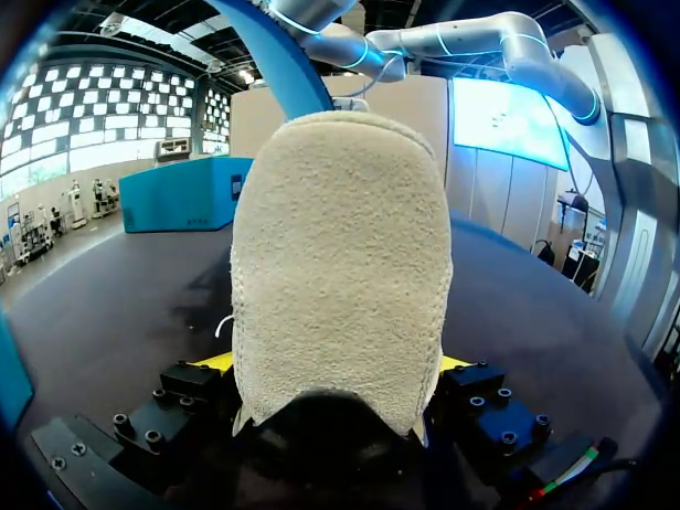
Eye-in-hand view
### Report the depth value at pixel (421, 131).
189.7 cm

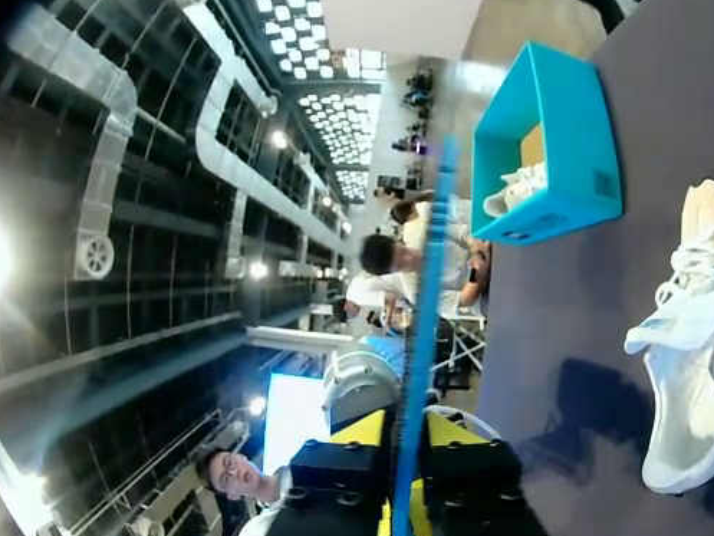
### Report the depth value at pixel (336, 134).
764.2 cm

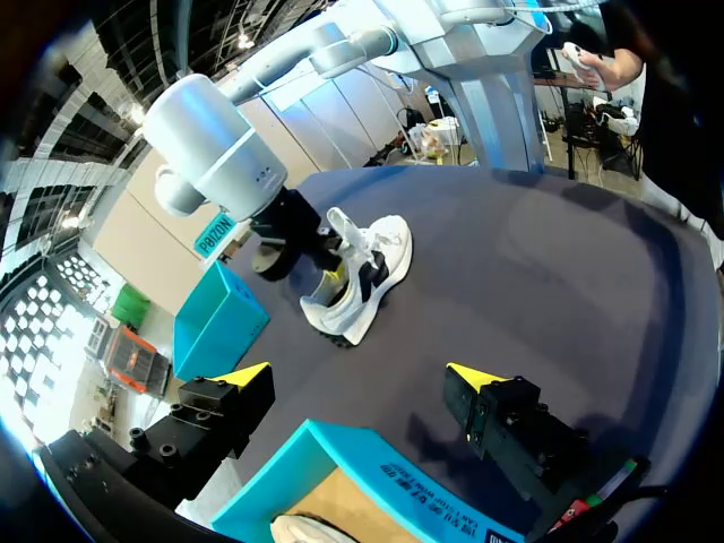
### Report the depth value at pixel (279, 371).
47.8 cm

